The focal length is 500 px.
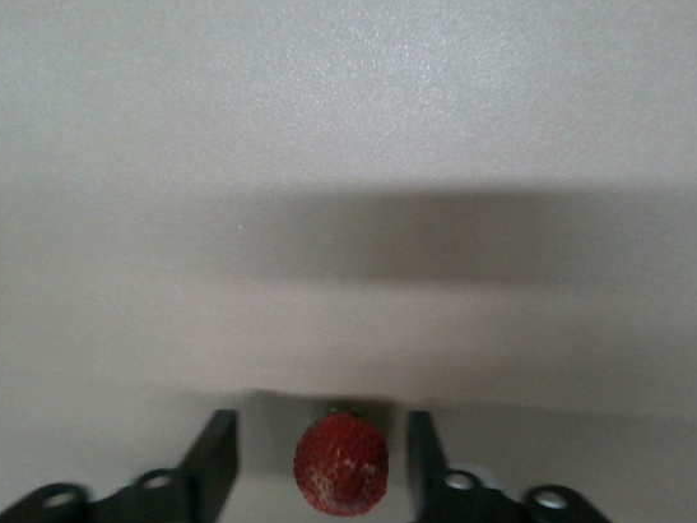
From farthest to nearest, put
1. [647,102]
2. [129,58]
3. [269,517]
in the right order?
[269,517], [129,58], [647,102]

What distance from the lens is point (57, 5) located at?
6.13 inches

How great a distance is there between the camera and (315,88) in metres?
0.148

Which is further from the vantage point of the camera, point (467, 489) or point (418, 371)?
point (418, 371)

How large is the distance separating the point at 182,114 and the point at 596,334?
14.6 cm

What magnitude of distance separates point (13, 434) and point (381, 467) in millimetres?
151

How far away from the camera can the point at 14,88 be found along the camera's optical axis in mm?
164

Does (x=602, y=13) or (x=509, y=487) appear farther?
(x=509, y=487)

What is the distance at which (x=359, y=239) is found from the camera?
0.155 m

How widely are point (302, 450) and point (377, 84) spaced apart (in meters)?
0.111

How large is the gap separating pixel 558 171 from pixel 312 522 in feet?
0.483

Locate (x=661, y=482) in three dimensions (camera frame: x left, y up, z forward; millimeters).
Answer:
(-99, -70, 156)

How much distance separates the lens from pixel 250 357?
17.1 centimetres

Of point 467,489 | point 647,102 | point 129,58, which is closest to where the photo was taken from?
point 467,489

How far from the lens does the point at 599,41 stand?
0.132 metres

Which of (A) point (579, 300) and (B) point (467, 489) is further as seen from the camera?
(A) point (579, 300)

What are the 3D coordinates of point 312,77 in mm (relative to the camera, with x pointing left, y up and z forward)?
(11, 55, 147)

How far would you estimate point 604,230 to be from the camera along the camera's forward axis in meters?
0.142

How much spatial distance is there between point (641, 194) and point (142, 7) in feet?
0.525

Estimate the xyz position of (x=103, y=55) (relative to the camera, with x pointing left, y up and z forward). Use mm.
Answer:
(79, 66, 157)

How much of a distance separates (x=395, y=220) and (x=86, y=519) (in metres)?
0.108

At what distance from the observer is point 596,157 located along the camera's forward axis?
138 millimetres

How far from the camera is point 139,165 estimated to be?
16.3 cm
